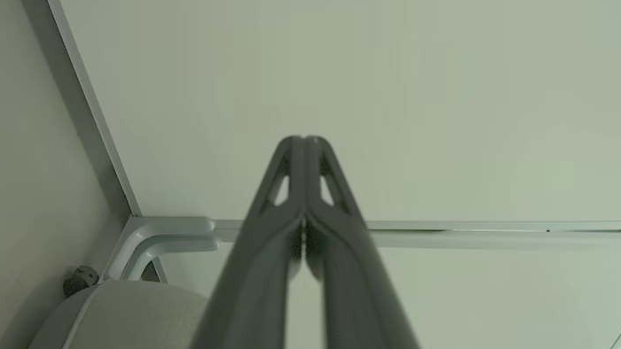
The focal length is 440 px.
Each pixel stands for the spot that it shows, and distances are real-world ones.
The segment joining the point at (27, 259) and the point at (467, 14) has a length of 78 cm.
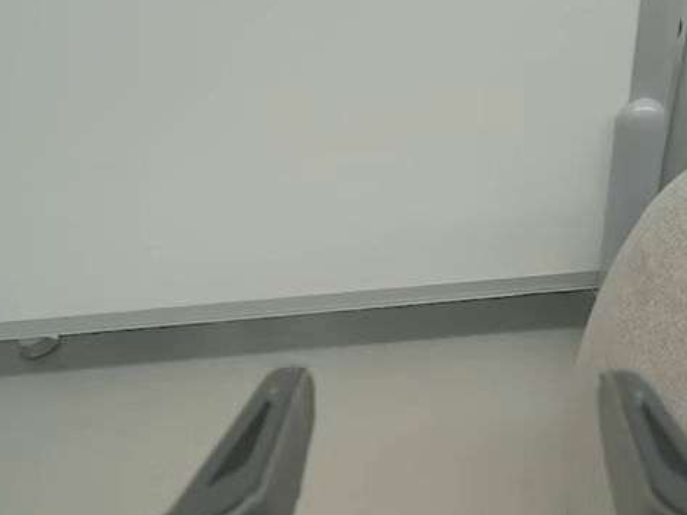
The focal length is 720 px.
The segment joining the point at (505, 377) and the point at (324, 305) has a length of 18 cm.
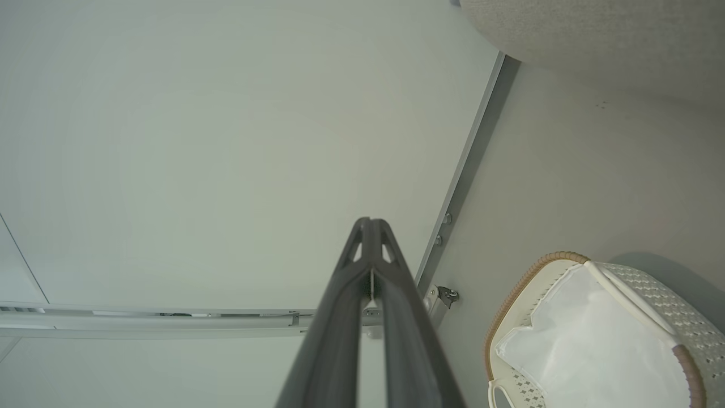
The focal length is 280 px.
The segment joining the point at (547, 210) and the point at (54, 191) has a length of 113 cm.
